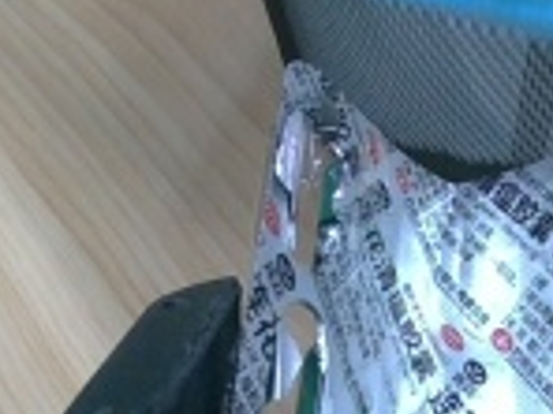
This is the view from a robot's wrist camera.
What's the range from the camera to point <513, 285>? From where the picture was taken, point <513, 285> is about 87 mm away.
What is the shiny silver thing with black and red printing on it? It looks like a foil medicine pack printed with Chinese characters.
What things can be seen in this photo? Printed foil pack, dark mesh item with blue part, black gripper finger, wood-grain surface
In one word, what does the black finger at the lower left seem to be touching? Foil
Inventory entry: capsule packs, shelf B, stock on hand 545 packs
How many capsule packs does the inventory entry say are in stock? 545 packs
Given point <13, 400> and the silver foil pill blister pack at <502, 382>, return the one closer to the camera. Of point <13, 400> and the silver foil pill blister pack at <502, 382>, the lower depth value goes to the silver foil pill blister pack at <502, 382>.
